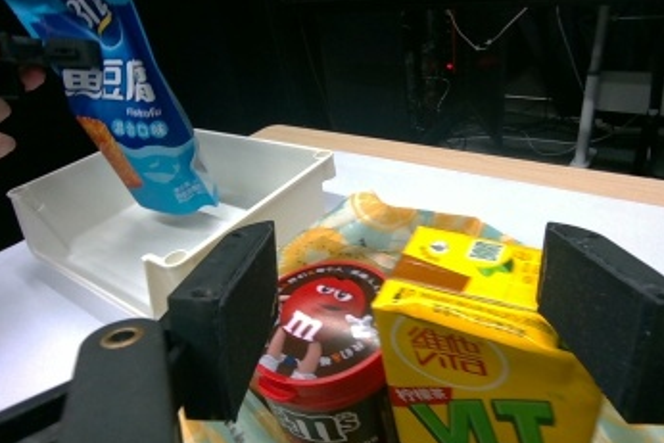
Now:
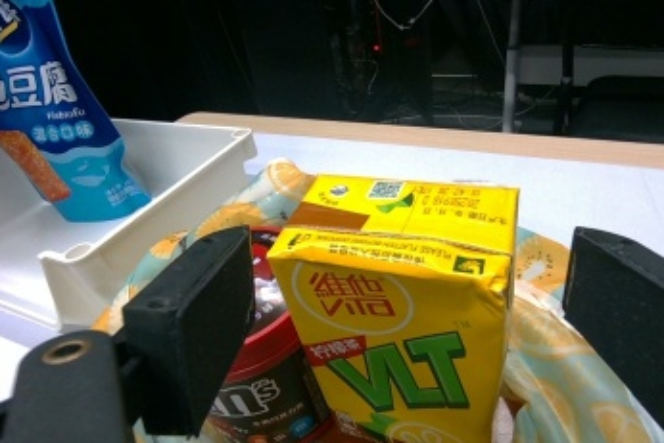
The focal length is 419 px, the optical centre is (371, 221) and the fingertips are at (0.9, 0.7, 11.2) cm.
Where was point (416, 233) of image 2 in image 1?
[518, 302]
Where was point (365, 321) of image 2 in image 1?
[455, 375]
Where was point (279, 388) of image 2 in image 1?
[359, 421]
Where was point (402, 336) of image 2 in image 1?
[490, 395]
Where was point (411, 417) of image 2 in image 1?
out of view
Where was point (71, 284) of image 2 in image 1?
[166, 286]
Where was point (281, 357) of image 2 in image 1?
[365, 393]
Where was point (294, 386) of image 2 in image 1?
[371, 419]
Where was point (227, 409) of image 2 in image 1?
[309, 433]
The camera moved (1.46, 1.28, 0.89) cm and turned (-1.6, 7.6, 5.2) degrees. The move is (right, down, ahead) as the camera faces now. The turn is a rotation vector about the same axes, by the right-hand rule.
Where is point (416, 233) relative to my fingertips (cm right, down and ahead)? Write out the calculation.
Match in image 1: (518, 302)
Lens distortion: small
With the camera's turn undone = (518, 302) rotated by (1.6, -7.6, -5.2) degrees = (463, 277)
Disparity in x = 463 - 416 = 47 px
Pixels from centre = 463 - 371 = 92 px
Depth = (focal length · move right - pixels from centre · move ahead) / disparity = (419 · 1.46 - 92 · 0.89) / 47 = (611.74 - 81.88) / 47 = 529.86 / 47 = 11.3 cm
Right of the camera = (x - centre x) · depth / focal length = (416 - 371) · 11.3 / 419 = 1.2 cm
Down from the camera = (y - centre y) · depth / focal length = (233 - 221) · 11.3 / 419 = 0.3 cm
Offset = (right, down, depth) - fingertips = (1.2, 0.3, 11.3) - (0.9, 0.7, 11.2) = (0.3, -0.4, 0.1) cm
Would closing now pinch that exact spot? yes
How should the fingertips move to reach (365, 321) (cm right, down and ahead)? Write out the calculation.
Match in image 1: (455, 375)
Lens distortion: small
With the camera's turn undone = (455, 375) rotated by (1.6, -7.6, -5.2) degrees = (411, 354)
Disparity in x = 411 - 365 = 46 px
Pixels from centre = 411 - 371 = 40 px
Depth = (focal length · move right - pixels from centre · move ahead) / disparity = (419 · 1.46 - 40 · 0.89) / 46 = (611.74 - 35.6) / 46 = 576.14 / 46 = 12.5 cm
Right of the camera = (x - centre x) · depth / focal length = (365 - 371) · 12.5 / 419 = -0.2 cm
Down from the camera = (y - centre y) · depth / focal length = (321 - 221) · 12.5 / 419 = 3.0 cm
Offset = (right, down, depth) - fingertips = (-0.2, 3.0, 12.5) - (0.9, 0.7, 11.2) = (-1.1, 2.3, 1.3) cm
Would closing now pinch that exact spot? no
